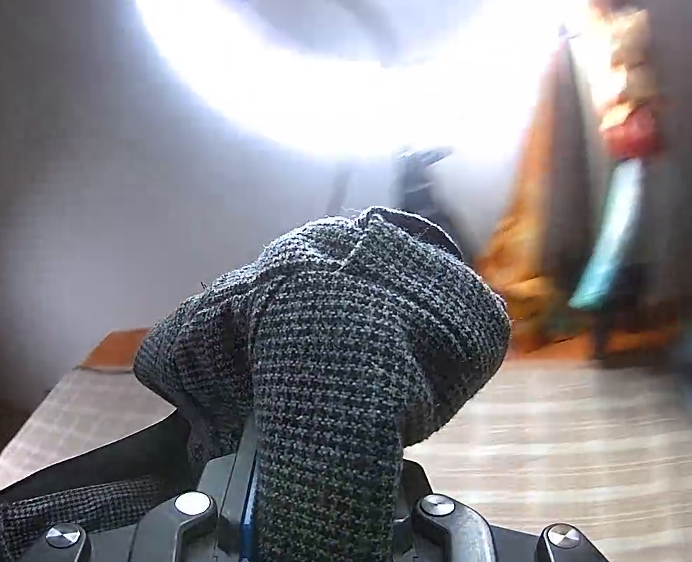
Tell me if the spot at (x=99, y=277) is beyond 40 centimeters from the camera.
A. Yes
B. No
A
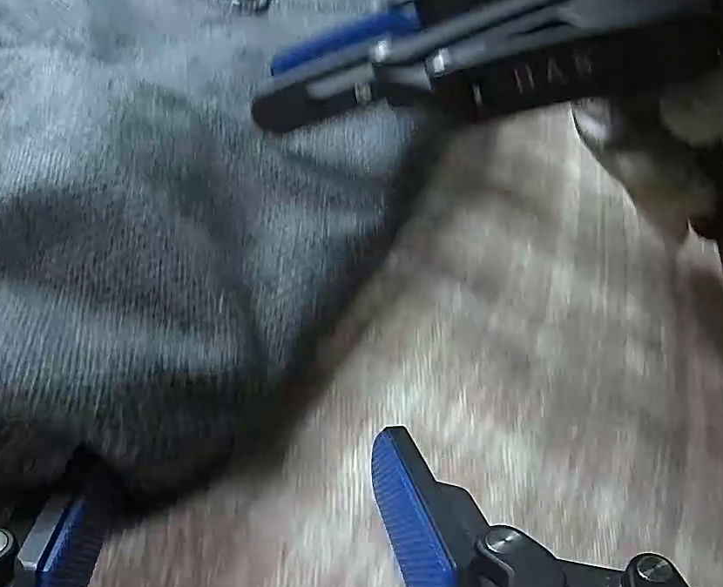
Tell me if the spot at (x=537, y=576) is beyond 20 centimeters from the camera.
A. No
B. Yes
A
